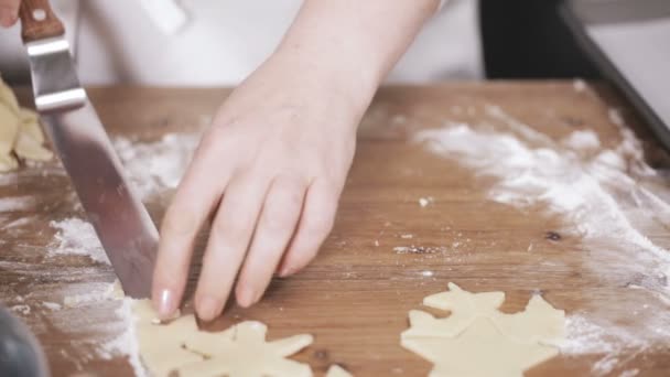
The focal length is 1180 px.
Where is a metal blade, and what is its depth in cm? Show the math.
Pixel: (93, 165)
Endpoints: (38, 42), (150, 293)
Apparent size = √((150 - 38)² + (293 - 42)²) = 275 px
Real size ≈ 16.0 cm
Depth = focal length × real size / apparent size = 1180 × 16.0 / 275 = 68.7 cm
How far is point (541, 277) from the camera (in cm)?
69.5
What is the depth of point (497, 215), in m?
0.745
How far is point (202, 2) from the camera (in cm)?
85.4
